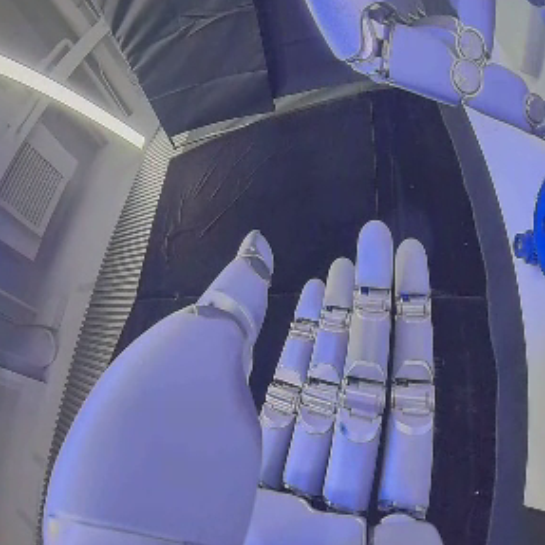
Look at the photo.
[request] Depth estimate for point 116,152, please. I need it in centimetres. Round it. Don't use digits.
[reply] one hundred seventy centimetres
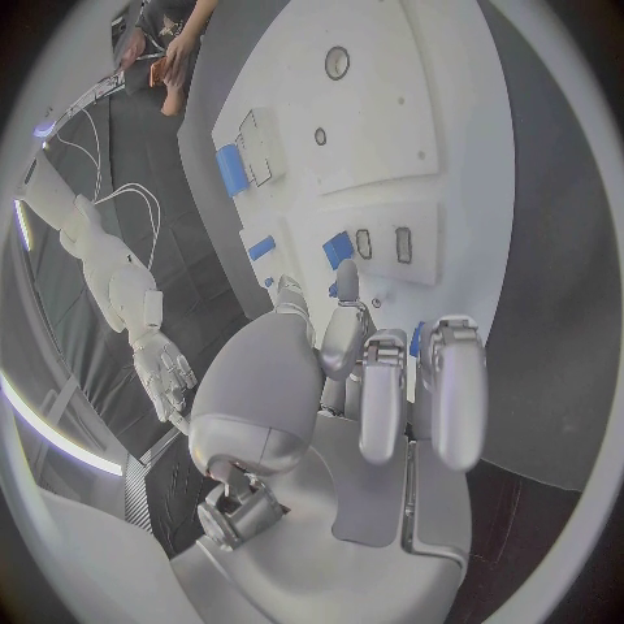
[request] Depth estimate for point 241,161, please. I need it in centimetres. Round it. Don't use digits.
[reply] twenty centimetres
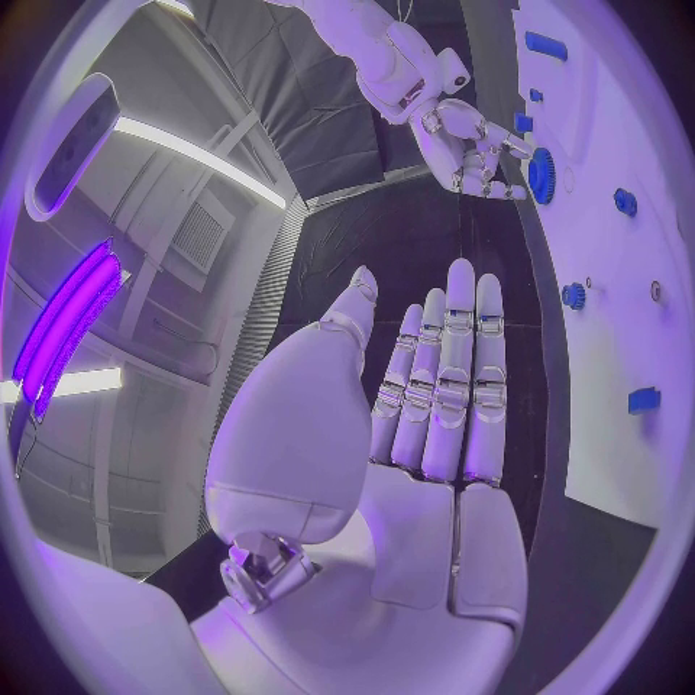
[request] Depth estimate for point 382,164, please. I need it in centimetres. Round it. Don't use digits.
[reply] one hundred centimetres
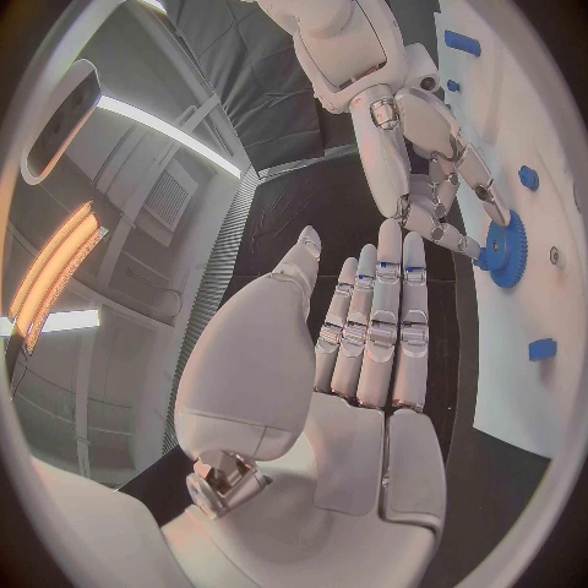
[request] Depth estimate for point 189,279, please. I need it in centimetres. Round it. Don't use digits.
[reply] one hundred fifty-five centimetres
